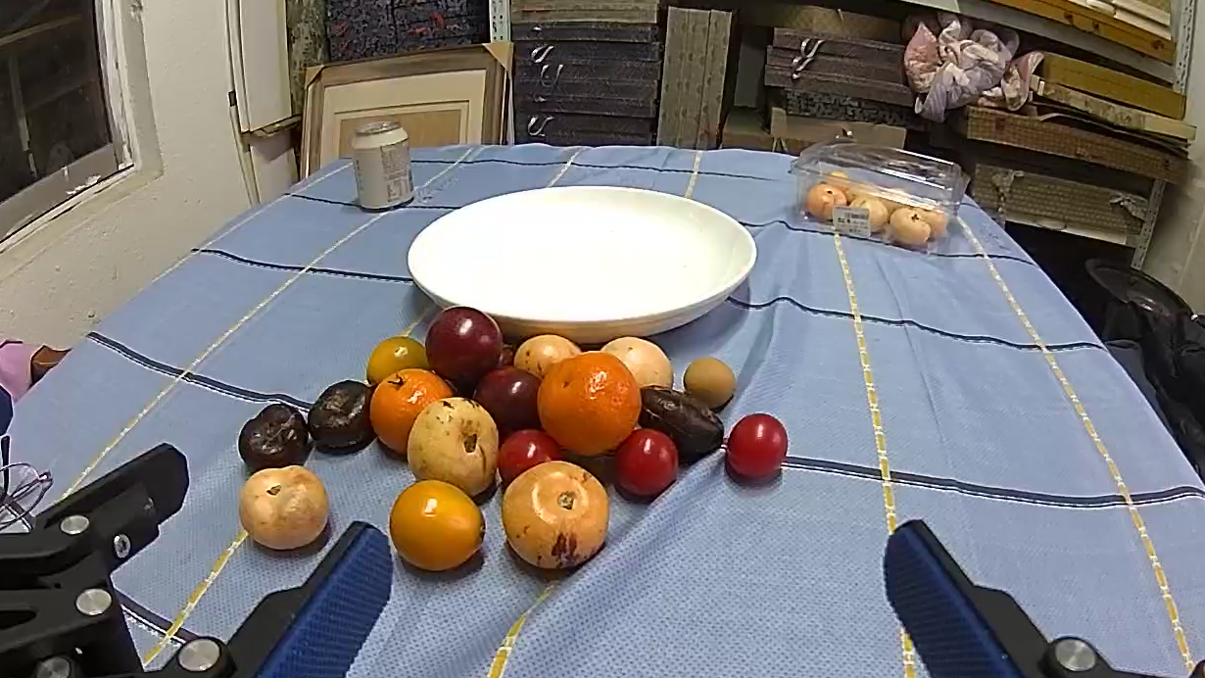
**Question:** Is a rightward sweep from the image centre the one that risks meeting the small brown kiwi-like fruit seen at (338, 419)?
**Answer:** No

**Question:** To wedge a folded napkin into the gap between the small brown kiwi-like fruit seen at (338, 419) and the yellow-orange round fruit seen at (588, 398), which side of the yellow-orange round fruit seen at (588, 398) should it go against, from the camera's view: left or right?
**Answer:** Left

